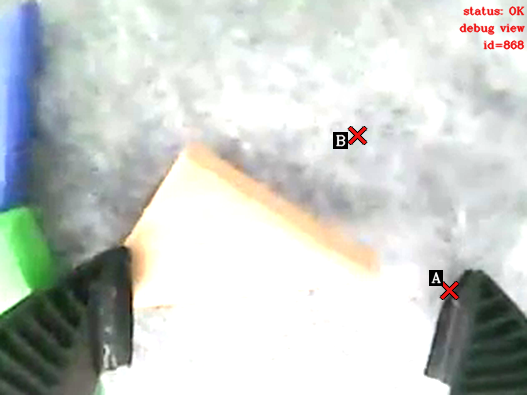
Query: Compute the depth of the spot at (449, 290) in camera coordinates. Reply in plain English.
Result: The z-distance from the camera to the spot at (449, 290) is 124 mm.
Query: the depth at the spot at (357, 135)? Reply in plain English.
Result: The distance between the lens and the spot at (357, 135) is 116 mm.
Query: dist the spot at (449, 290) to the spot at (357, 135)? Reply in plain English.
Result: The segment joining the spot at (449, 290) and the spot at (357, 135) has a length of 29 mm.
